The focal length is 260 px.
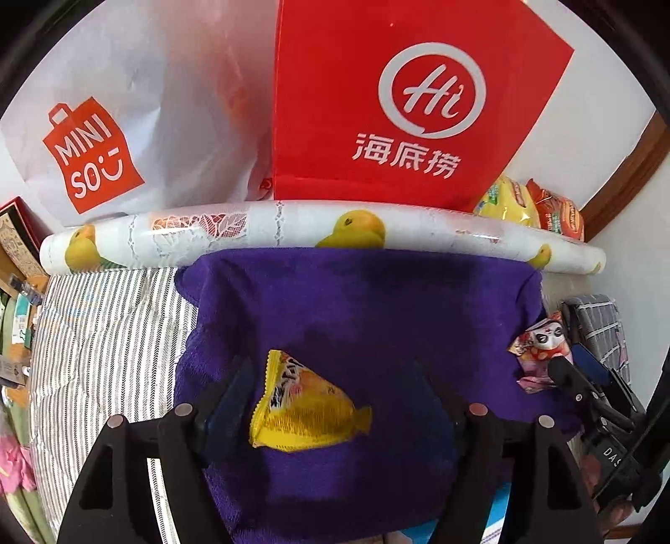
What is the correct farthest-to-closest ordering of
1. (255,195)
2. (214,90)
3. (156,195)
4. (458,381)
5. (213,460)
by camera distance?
1. (255,195)
2. (458,381)
3. (156,195)
4. (214,90)
5. (213,460)

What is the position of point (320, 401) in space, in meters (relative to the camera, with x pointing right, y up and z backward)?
(-0.006, -0.066, -0.142)

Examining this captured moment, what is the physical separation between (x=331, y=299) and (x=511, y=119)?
226 mm

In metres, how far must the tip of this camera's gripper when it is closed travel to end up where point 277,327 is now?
0.074

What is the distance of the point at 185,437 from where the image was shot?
0.189ft

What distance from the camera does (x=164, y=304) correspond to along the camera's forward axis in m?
0.190

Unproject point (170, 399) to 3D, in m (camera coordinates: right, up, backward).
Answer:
(-0.122, -0.083, -0.156)

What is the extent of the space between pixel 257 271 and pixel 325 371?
0.091 m

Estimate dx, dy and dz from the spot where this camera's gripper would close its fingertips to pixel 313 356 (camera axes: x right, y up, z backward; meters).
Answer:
(-0.012, -0.014, -0.058)

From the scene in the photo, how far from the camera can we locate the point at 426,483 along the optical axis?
0.478ft

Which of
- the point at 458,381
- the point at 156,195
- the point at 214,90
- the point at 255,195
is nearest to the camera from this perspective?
the point at 214,90

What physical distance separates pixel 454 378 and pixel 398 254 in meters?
0.118

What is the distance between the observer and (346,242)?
193 mm

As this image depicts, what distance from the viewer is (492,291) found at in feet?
0.772

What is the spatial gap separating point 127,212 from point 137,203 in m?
0.014

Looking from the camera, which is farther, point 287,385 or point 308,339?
point 308,339

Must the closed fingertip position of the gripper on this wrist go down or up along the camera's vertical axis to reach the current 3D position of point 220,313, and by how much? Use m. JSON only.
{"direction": "up", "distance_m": 0.020}

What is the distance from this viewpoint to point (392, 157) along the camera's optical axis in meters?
0.192

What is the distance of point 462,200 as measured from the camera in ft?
0.768

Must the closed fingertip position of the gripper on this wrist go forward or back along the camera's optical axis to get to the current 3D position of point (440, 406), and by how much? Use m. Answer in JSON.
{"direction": "back", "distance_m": 0.056}

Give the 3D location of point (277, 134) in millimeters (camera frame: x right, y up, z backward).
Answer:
(-41, 119, -168)

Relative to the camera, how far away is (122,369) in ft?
0.513

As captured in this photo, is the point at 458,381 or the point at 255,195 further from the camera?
the point at 255,195

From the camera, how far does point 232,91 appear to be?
5.85 inches

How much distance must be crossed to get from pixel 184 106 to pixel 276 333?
0.179 metres

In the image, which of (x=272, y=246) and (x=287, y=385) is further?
(x=272, y=246)

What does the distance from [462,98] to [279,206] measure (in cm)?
16.4
